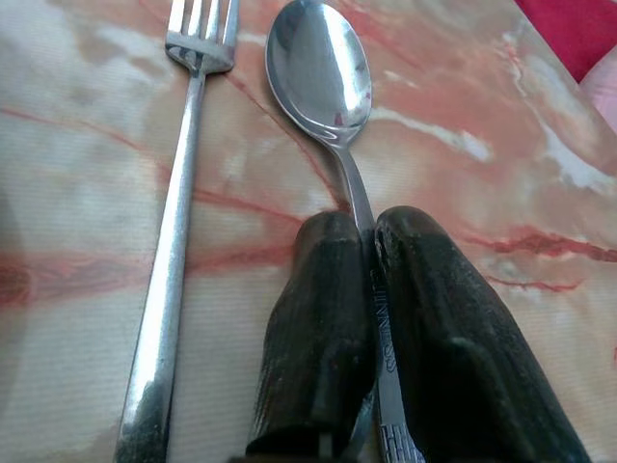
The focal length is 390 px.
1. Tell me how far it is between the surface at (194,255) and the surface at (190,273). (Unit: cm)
0.5 cm
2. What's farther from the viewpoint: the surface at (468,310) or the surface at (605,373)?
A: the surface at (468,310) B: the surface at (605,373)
B: the surface at (605,373)
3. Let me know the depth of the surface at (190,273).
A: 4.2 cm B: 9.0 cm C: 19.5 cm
B: 9.0 cm
